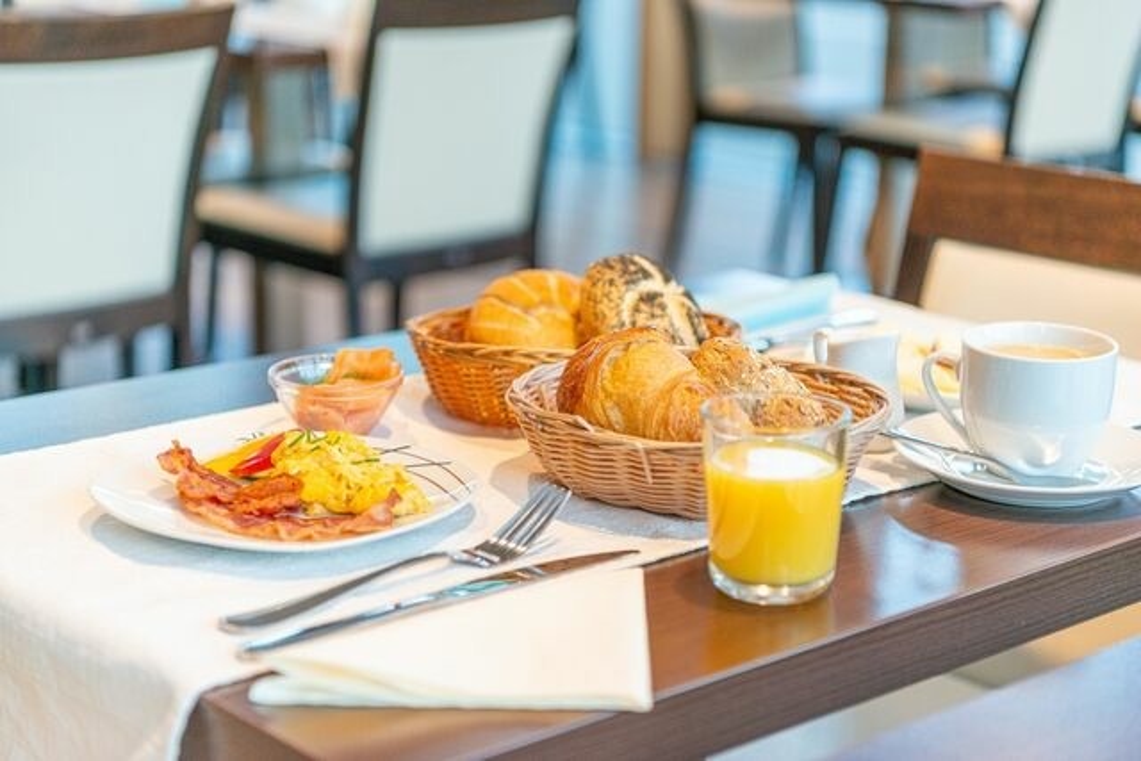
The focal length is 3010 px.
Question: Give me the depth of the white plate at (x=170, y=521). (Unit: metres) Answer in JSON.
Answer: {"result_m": 1.59}

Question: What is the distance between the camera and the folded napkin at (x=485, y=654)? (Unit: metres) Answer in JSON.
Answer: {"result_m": 1.43}

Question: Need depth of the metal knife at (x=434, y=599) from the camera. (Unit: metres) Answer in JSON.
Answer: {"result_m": 1.50}

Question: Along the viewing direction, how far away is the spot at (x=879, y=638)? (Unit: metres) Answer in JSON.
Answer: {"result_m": 1.51}

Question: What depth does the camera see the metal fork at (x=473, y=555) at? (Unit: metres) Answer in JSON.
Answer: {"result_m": 1.57}

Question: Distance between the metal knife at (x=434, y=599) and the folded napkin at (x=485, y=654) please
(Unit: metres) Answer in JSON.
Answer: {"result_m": 0.08}

